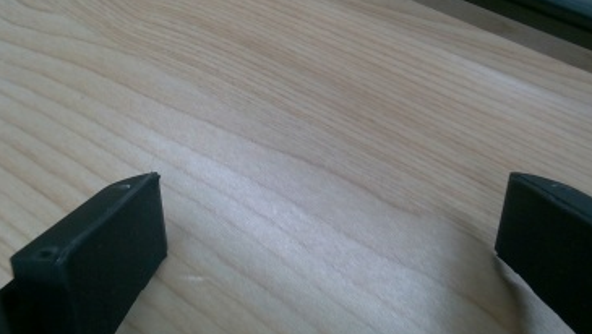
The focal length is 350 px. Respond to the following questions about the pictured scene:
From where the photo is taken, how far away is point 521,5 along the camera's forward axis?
137 millimetres

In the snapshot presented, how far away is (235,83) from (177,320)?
0.077 metres

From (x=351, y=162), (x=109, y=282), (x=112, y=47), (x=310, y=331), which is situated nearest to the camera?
(x=109, y=282)

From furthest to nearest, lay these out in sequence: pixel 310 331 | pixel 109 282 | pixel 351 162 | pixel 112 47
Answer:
1. pixel 112 47
2. pixel 351 162
3. pixel 310 331
4. pixel 109 282

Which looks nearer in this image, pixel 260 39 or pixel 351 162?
pixel 351 162

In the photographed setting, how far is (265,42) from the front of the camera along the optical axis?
0.134 meters

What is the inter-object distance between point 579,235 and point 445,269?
37mm

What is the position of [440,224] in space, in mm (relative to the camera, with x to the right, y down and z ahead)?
(42, 17, 102)

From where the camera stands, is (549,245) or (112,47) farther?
(112,47)

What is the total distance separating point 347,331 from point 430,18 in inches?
4.84

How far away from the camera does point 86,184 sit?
0.106 m

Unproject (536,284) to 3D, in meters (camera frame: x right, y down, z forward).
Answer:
(0.052, 0.025, 0.075)

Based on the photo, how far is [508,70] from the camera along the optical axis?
130 millimetres

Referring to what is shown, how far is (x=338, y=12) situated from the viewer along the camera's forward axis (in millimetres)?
143

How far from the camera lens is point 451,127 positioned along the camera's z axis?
0.118 meters

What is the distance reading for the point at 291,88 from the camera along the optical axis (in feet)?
0.407

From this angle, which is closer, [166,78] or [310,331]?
[310,331]

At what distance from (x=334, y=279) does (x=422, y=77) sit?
0.080 meters

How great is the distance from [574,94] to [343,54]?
8.5 cm

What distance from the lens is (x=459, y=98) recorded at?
123mm

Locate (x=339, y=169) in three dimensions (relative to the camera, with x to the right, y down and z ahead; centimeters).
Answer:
(1.4, 0.1, 11.0)

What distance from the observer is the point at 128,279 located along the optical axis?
7.0cm

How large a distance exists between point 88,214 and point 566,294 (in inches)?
3.61
